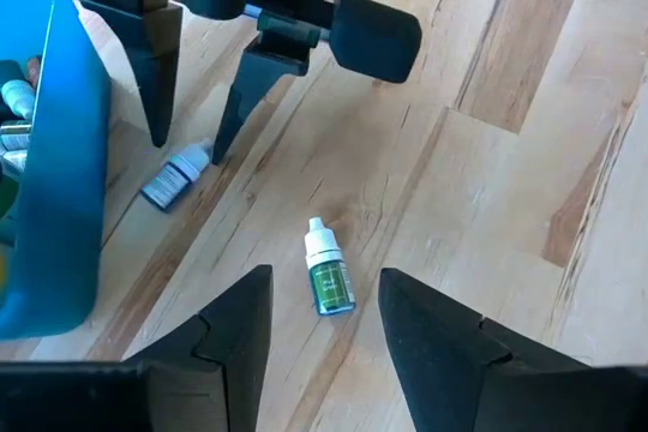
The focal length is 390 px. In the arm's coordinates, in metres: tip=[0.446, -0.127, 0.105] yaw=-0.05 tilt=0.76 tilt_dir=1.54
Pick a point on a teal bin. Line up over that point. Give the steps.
Teal bin: pixel (69, 180)
Going straight down, the gripper lands at: (322, 330)
Offset right in the picture ≈ -0.119 m
Offset up in the picture ≈ 0.064 m
Picture right, in the arm's axes = (cos(yaw), sin(yaw)) = (cos(-0.05), sin(-0.05)) = (0.999, -0.050)
Picture up, in the arm's axes = (-sin(yaw), cos(yaw)) = (0.050, 0.999)
Move = offset right × picture right + offset up × picture up = -0.119 × (0.999, -0.050) + 0.064 × (0.050, 0.999) = (-0.116, 0.070) m
Goal = tip + move = (0.446, -0.127) + (-0.116, 0.070) = (0.330, -0.057) m
Distance to move = √((-0.116)² + 0.070²) = 0.135 m
Lined up already (within 0.02 m)? 0.135 ≥ 0.02, so no
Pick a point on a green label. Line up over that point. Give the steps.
Green label: pixel (328, 273)
Going straight down, the gripper lands at: (322, 330)
Offset right in the picture ≈ 0.003 m
Offset up in the picture ≈ 0.024 m
Picture right, in the arm's axes = (cos(yaw), sin(yaw)) = (cos(-0.05), sin(-0.05)) = (0.999, -0.050)
Picture up, in the arm's axes = (-sin(yaw), cos(yaw)) = (0.050, 0.999)
Move = offset right × picture right + offset up × picture up = 0.003 × (0.999, -0.050) + 0.024 × (0.050, 0.999) = (0.004, 0.024) m
Goal = tip + move = (0.446, -0.127) + (0.004, 0.024) = (0.450, -0.103) m
Distance to move = √(0.004² + 0.024²) = 0.024 m
Lined up already (within 0.02 m)? 0.024 ≥ 0.02, so no
